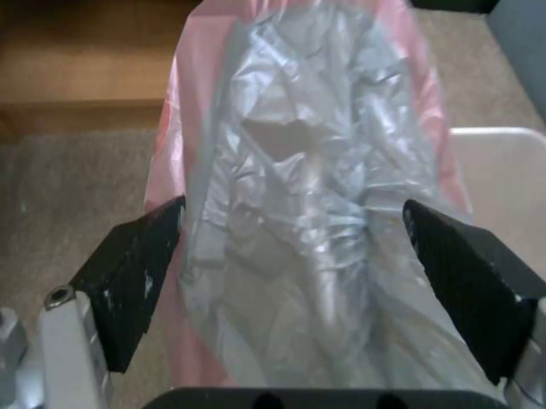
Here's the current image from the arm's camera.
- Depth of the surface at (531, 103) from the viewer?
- 738 millimeters
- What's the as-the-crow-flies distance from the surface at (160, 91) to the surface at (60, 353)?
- 431 millimeters
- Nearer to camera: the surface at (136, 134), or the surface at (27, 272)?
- the surface at (27, 272)
